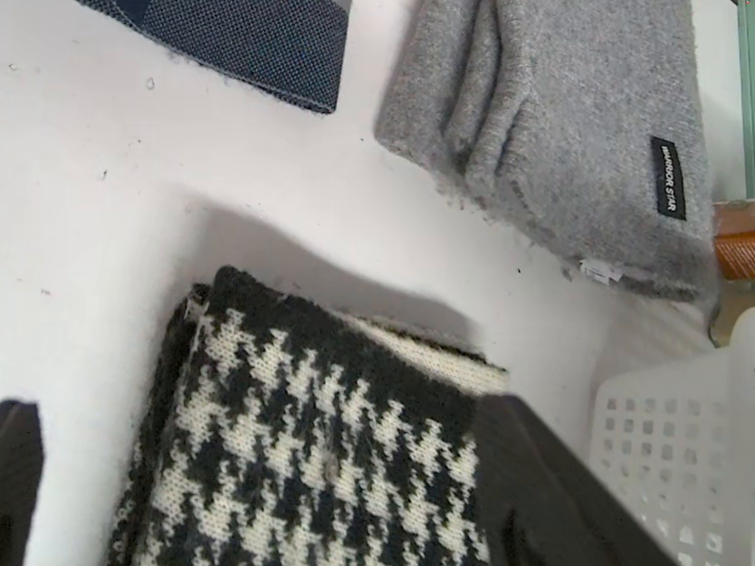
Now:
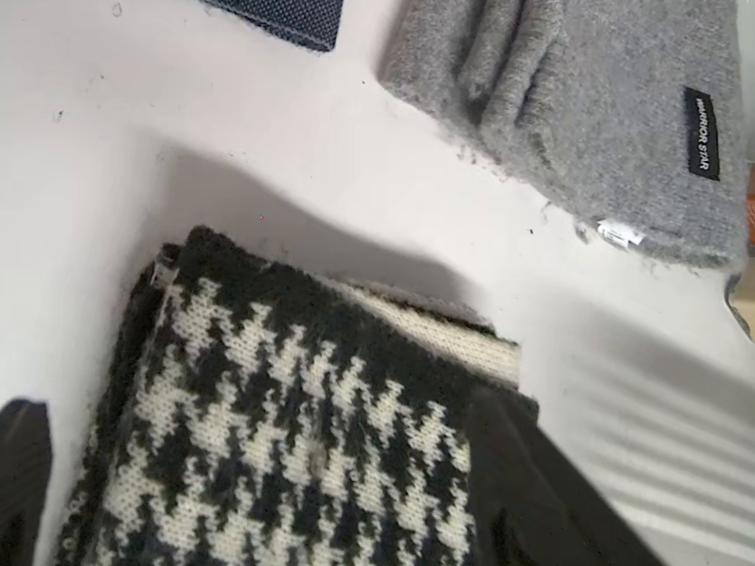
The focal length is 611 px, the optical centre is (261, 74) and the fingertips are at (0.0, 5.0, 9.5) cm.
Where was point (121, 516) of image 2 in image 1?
[167, 511]
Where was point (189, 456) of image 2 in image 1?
[222, 460]
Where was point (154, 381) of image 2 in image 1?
[191, 397]
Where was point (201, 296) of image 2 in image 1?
[229, 324]
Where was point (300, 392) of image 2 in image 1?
[313, 408]
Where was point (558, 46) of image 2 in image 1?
[529, 104]
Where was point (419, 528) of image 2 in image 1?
[421, 532]
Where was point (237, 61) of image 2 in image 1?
[252, 124]
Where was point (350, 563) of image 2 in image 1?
[362, 561]
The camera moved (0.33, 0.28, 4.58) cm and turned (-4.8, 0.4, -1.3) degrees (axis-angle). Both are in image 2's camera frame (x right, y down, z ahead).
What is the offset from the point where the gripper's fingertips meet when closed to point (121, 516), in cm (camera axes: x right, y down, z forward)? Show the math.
In image 1: (167, 511)
Lens distortion: small
With the camera's turn undone = (167, 511) rotated by (4.8, -0.4, 1.3) degrees = (159, 436)
Disparity in y = 436 − 516 = -80 px
Pixels from centre = 436 − 74 = 362 px
Depth = (focal length × move down − pixels from centre × move ahead) ÷ disparity = (611 × 0.28 − 362 × 4.58) ÷ (-80) = (171.08 − 1657.96) ÷ (-80) = -1486.88 ÷ (-80) = 18.6 cm
Right of the camera ≈ -4.3 cm
Down from the camera ≈ 12.6 cm
Offset = (right, down, depth) − fingertips = (-4.3, 12.6, 18.6) − (0.0, 5.0, 9.5) = (-4.3, 7.6, 9.1) cm
Between the fingers? no
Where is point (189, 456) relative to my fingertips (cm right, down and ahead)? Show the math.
In image 1: (222, 460)
Lens distortion: small
With the camera's turn undone = (222, 460) rotated by (4.8, -0.4, 1.3) degrees = (212, 391)
Disparity in y = 391 − 456 = -65 px
Pixels from centre = 391 − 74 = 317 px
Depth = (focal length × move down − pixels from centre × move ahead) ÷ disparity = (611 × 0.28 − 317 × 4.58) ÷ (-65) = (171.08 − 1451.86) ÷ (-65) = -1280.78 ÷ (-65) = 19.7 cm
Right of the camera ≈ -2.3 cm
Down from the camera ≈ 11.6 cm
Offset = (right, down, depth) − fingertips = (-2.3, 11.6, 19.7) − (0.0, 5.0, 9.5) = (-2.3, 6.6, 10.2) cm
Between the fingers? no
